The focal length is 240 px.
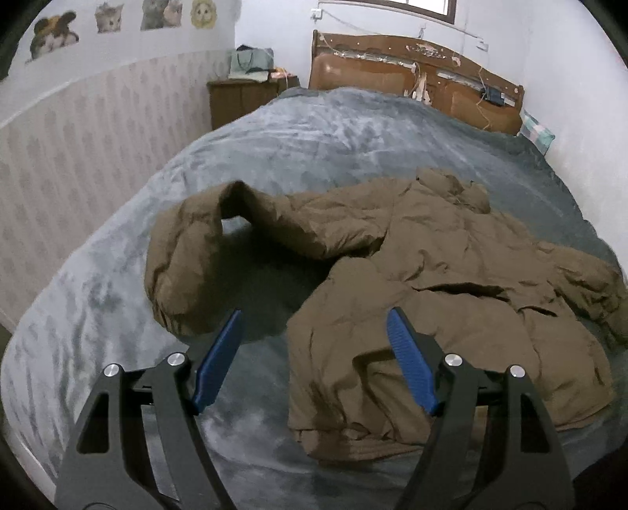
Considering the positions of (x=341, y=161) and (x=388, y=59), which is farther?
(x=388, y=59)

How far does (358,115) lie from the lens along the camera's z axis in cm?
105.0

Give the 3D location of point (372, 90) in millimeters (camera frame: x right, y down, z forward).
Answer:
(395, -1097, 1344)

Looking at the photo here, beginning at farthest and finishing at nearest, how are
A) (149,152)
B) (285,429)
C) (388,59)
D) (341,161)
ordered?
1. (388,59)
2. (149,152)
3. (341,161)
4. (285,429)

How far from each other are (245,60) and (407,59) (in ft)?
4.314

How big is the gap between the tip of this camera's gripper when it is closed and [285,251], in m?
0.238

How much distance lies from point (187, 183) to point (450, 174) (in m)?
0.648

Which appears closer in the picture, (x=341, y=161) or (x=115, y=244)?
(x=115, y=244)

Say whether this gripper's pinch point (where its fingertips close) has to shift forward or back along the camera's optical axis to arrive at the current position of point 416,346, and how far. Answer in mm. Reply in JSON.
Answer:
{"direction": "back", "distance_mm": 47}

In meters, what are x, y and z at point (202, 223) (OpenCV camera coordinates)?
(-0.117, -0.032, 0.235)

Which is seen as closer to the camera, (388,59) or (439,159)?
(439,159)

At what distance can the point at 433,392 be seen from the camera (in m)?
0.062

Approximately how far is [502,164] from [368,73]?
1.168m

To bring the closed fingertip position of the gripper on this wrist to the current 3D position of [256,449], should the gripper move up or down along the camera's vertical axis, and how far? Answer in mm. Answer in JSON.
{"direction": "down", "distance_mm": 155}

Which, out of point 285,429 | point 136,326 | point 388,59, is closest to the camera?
point 285,429

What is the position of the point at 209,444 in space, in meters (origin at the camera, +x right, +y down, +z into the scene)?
(-0.103, 0.189, 0.168)

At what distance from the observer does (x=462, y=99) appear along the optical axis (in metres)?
1.319

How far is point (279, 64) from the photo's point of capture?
1.617 metres

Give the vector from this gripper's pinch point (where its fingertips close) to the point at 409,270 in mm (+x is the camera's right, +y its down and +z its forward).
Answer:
(115, -14, 145)

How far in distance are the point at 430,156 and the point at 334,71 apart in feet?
4.210

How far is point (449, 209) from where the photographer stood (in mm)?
352

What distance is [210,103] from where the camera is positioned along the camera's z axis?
1574 mm

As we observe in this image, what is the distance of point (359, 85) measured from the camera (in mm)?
1462

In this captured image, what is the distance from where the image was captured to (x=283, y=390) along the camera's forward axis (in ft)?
0.734

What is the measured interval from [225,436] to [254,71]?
2102mm

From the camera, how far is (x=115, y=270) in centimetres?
30.5

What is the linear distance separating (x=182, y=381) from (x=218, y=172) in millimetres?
563
